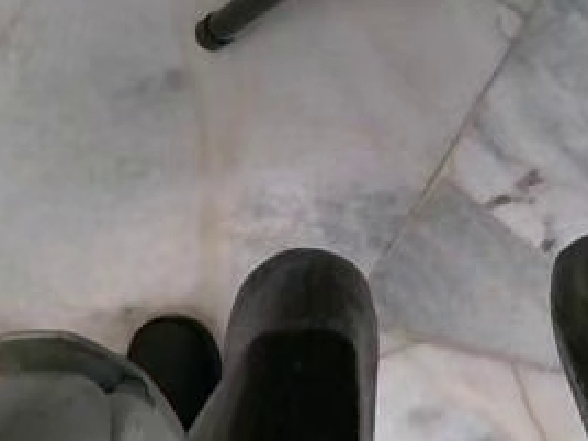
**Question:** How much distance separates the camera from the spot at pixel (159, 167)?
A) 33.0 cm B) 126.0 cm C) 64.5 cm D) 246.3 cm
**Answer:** C

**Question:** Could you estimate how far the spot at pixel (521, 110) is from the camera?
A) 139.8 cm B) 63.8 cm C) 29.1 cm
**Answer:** B

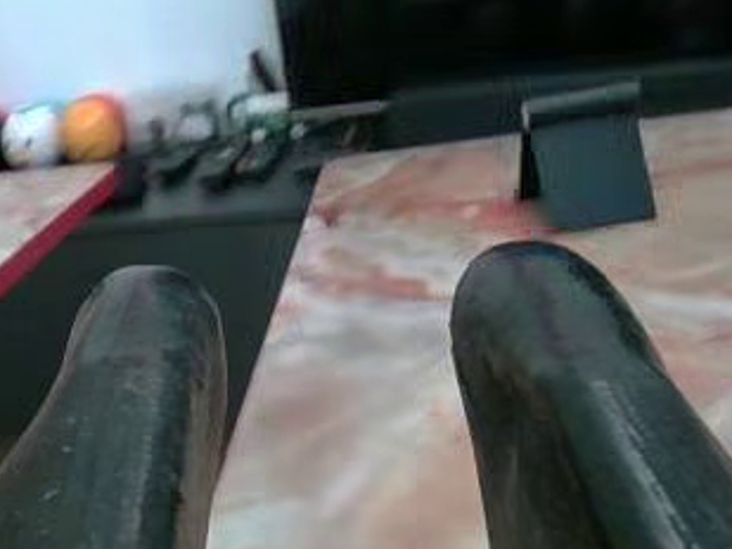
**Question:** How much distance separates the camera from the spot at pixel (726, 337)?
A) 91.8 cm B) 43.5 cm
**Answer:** B

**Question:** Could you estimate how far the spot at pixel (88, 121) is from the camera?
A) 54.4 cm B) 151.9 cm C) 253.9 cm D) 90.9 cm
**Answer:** B

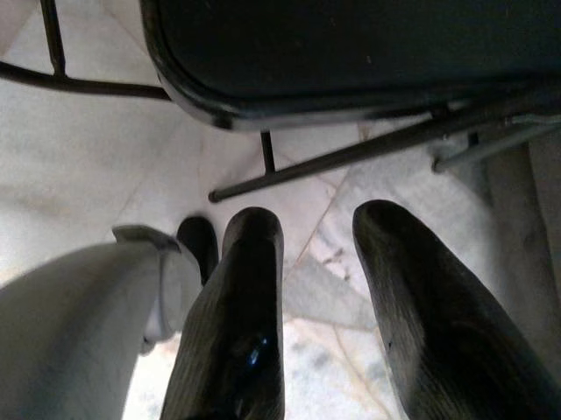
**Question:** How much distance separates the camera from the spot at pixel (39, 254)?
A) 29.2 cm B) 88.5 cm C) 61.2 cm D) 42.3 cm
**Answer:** C

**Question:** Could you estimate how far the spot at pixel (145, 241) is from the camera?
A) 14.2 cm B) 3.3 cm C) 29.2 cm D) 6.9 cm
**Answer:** C

